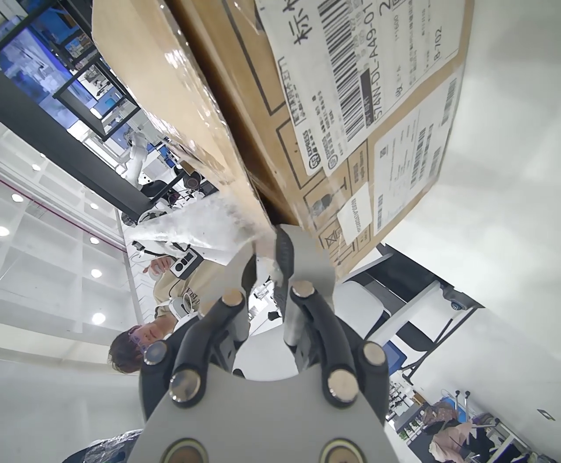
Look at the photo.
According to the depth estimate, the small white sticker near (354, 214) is 0.144 meters from the camera.
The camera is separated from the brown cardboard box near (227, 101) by 0.066 meters.
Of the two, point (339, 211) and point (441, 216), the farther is point (441, 216).
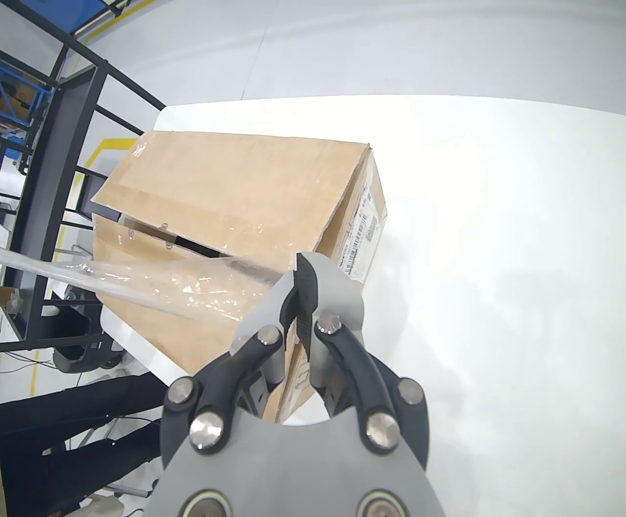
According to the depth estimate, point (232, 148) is 0.235 meters from the camera.
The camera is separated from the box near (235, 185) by 0.215 meters.
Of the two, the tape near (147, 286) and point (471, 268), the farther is point (471, 268).
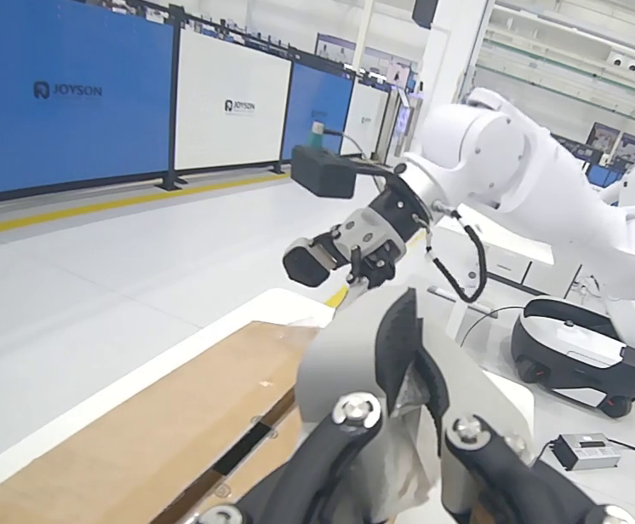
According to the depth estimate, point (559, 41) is 5.642 meters from the camera.
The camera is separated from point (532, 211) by 0.448 meters.
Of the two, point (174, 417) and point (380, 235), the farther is point (380, 235).
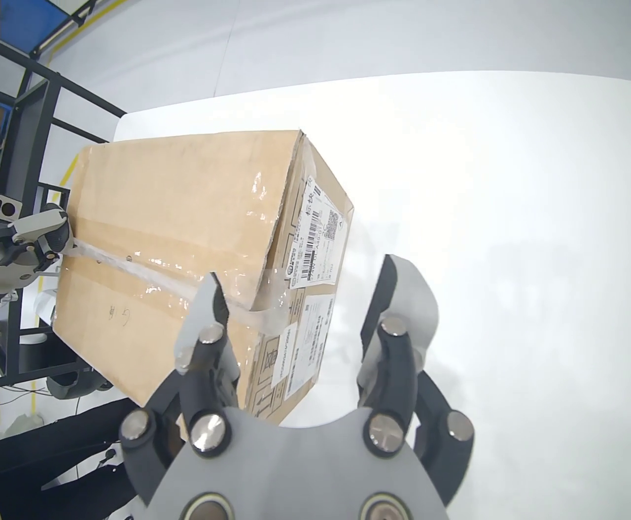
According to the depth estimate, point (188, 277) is 0.174 meters from the camera.
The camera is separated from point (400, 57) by 0.903 meters.
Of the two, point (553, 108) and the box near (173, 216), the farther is point (553, 108).
